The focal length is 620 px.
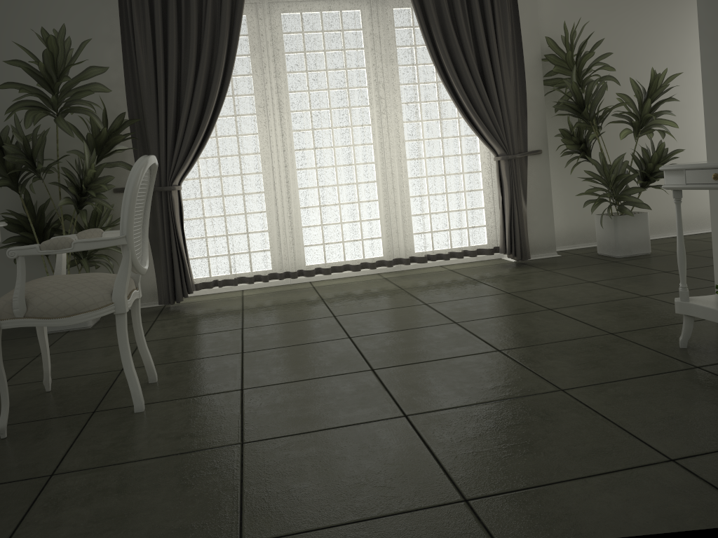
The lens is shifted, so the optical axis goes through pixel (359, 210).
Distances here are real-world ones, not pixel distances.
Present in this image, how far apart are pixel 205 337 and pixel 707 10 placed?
10.7 feet

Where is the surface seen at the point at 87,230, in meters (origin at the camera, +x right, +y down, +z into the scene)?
(-1.28, 0.10, 2.92)

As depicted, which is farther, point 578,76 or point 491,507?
point 578,76

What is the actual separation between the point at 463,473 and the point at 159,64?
389 centimetres

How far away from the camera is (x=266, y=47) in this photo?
5.03 m

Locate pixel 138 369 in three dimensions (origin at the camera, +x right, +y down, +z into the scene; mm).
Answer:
(-1133, 818, 3182)

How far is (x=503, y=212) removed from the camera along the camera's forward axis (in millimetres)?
5239

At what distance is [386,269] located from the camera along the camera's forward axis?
558cm

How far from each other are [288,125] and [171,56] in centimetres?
105

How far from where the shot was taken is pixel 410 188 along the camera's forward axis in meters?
5.30

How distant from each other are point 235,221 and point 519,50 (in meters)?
2.80

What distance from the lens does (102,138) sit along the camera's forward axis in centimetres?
440

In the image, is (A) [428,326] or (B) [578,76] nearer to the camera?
(A) [428,326]

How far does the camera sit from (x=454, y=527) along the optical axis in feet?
4.97

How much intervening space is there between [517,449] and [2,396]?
193 cm

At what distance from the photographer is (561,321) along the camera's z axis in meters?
3.35

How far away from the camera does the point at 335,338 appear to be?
3.44 meters

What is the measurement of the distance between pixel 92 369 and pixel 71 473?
1.32 meters

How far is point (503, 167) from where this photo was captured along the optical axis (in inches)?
204

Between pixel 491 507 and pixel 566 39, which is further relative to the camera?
pixel 566 39

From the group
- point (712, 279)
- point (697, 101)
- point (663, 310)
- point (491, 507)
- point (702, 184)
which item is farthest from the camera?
point (697, 101)

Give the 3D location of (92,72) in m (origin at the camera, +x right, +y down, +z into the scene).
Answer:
(-1.81, -0.94, 4.21)

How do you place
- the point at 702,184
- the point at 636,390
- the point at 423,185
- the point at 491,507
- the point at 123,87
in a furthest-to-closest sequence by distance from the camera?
the point at 423,185, the point at 123,87, the point at 702,184, the point at 636,390, the point at 491,507
